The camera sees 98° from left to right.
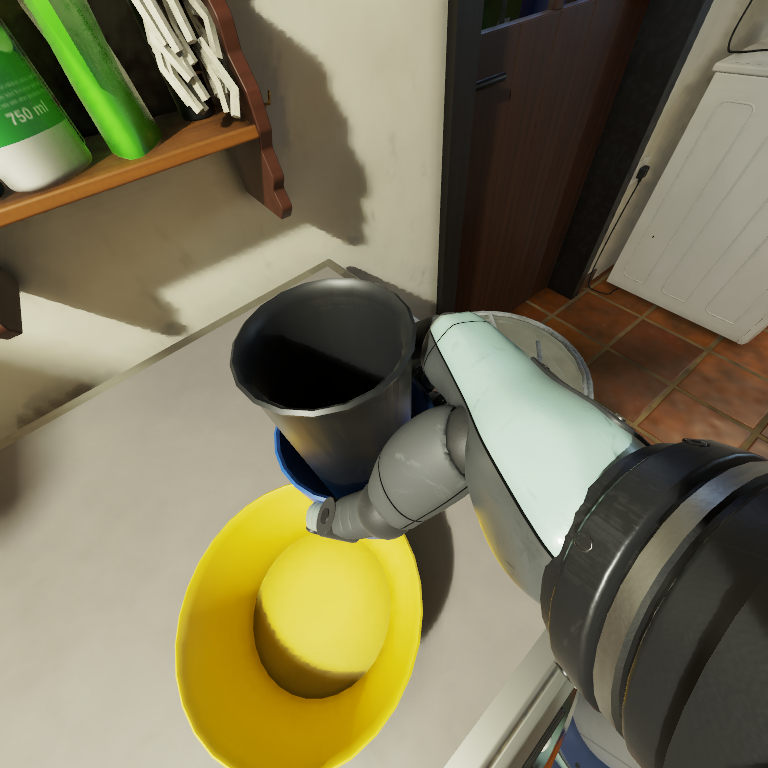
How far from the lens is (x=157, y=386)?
1.559 ft

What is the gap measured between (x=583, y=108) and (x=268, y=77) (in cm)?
110.9

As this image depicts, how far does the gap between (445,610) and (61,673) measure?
0.337 metres

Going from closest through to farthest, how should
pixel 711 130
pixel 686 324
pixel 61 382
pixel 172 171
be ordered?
1. pixel 172 171
2. pixel 61 382
3. pixel 711 130
4. pixel 686 324

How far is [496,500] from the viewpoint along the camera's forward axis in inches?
3.03

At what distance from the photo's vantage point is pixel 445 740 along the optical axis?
0.243m

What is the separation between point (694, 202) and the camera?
1294 mm

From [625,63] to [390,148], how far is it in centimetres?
104.6

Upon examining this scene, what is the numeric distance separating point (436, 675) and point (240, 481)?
0.263m

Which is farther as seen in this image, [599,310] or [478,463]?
[599,310]

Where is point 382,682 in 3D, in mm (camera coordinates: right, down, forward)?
(-1, 211, 236)

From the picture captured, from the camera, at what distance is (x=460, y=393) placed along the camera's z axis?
10.3 centimetres

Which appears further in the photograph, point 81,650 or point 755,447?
point 755,447

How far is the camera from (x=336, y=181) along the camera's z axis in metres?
0.601

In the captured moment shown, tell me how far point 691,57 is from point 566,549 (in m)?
1.731

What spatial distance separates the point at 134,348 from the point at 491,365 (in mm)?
652

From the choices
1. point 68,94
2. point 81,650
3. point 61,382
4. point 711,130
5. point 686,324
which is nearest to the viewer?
point 81,650

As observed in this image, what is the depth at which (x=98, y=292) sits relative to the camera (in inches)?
19.14

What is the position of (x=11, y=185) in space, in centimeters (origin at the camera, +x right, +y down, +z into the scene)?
(-32.4, -17.3, 29.0)

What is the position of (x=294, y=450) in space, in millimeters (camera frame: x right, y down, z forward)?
(-54, 40, 199)

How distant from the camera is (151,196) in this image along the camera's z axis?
17.97 inches

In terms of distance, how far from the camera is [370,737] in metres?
0.198

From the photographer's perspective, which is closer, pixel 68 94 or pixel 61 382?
pixel 68 94
